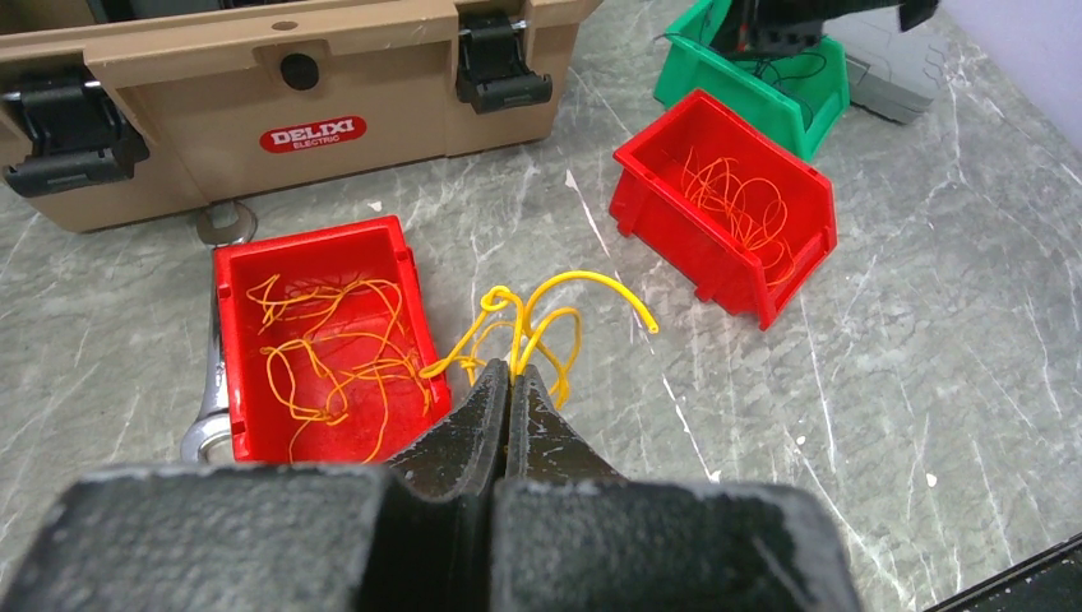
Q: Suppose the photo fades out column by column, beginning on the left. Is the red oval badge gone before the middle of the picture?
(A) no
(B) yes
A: B
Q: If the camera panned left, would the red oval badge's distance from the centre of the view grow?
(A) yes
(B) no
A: B
